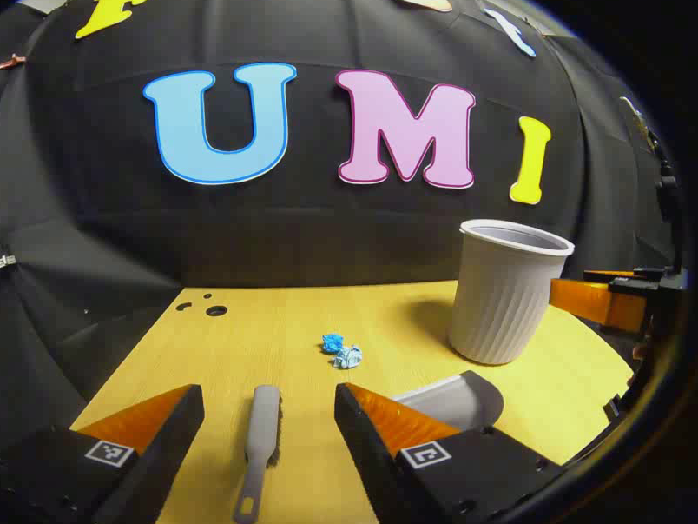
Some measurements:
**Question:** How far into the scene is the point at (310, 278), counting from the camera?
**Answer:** 0.741m

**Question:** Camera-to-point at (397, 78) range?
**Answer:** 0.506m

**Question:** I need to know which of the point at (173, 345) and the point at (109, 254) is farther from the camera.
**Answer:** The point at (109, 254)

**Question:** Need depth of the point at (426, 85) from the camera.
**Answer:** 0.523m

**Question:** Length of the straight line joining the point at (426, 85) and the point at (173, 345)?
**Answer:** 0.880m

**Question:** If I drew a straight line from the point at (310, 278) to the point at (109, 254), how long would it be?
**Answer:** 0.565m

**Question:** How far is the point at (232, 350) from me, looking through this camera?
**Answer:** 0.479m

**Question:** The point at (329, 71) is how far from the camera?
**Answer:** 0.469m

